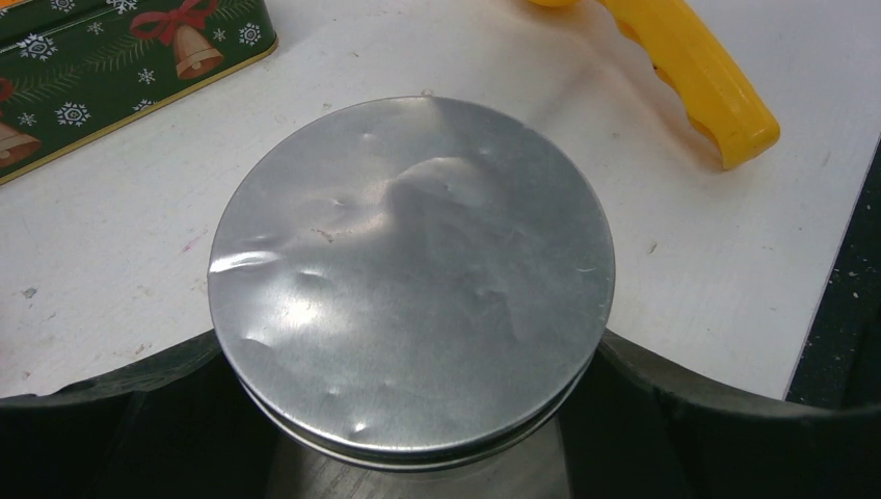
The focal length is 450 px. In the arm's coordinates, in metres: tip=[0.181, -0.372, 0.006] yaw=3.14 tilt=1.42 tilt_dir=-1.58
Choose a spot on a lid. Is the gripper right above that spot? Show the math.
Lid: pixel (411, 272)
Spot straight below the gripper: (422, 306)
Offset right in the picture ≈ -0.001 m
Offset up in the picture ≈ -0.020 m (measured parallel to the ground, though from here the point appears above the landing spot)
Picture right, in the arm's axes = (cos(yaw), sin(yaw)) = (cos(3.14), sin(3.14)) = (-1.000, 0.002)
Picture up, in the arm's axes = (-sin(yaw), cos(yaw)) = (-0.002, -1.000)
Move = offset right × picture right + offset up × picture up = -0.001 × (-1.000, 0.002) + (-0.020) × (-0.002, -1.000) = (0.001, 0.020) m
New position = tip + move = (0.181, -0.372) + (0.001, 0.020) = (0.182, -0.352) m
Length of the move = √(0.001² + 0.020²) = 0.02002 m
Lined up (within 0.02 m)? 0.02002 ≥ 0.02, so no
